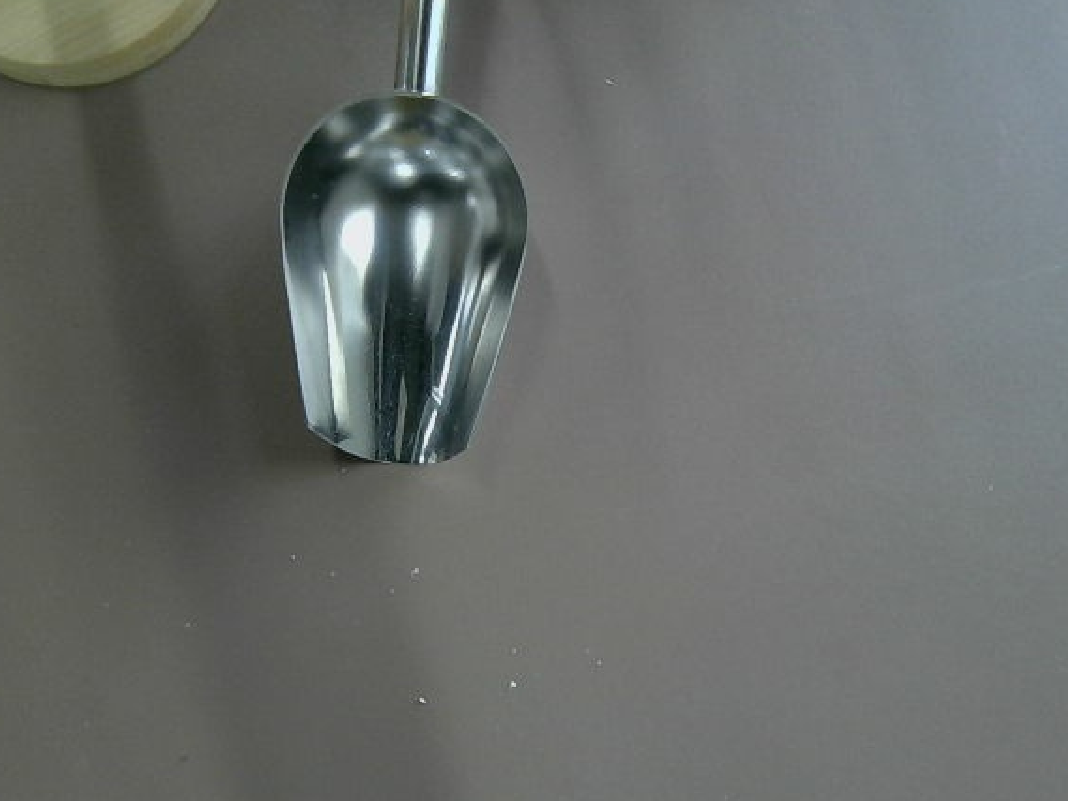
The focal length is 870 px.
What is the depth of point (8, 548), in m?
0.378
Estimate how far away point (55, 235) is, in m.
0.381
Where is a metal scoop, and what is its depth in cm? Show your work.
Location: (404, 209)
Edges: (282, 223), (526, 223)
Size in pixels = 526 − 282 = 244 px
Actual size ≈ 9.6 cm
Distance = focal length × actual size / size in pixels = 870 × 9.6 / 244 = 34.2 cm
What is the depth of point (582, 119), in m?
0.380
